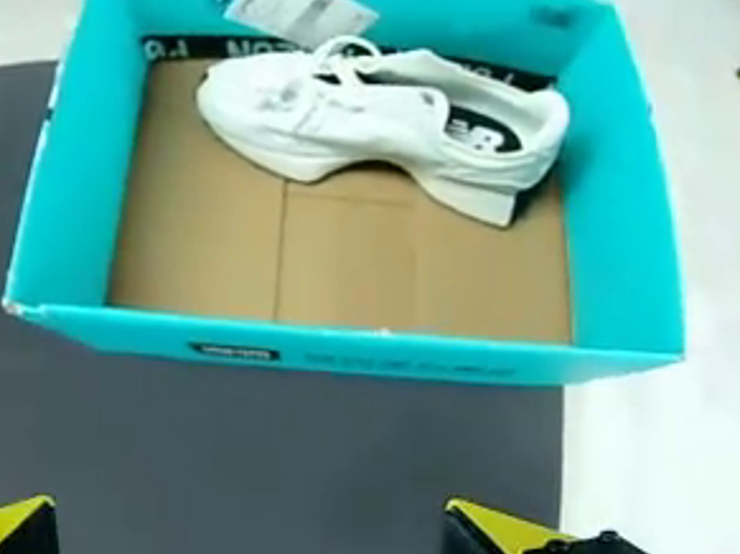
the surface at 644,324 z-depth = 0.341 meters
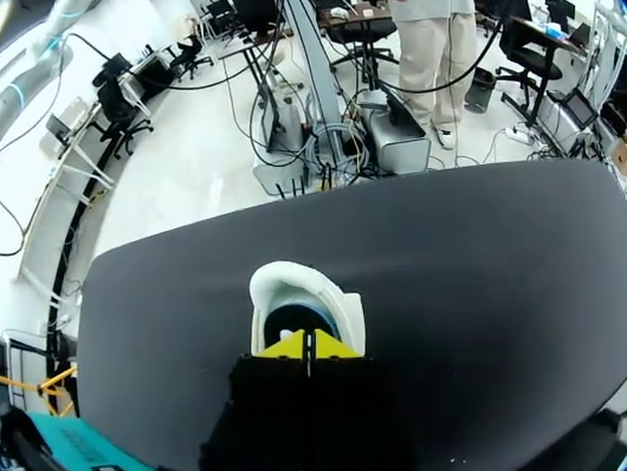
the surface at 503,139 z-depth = 1.170 meters
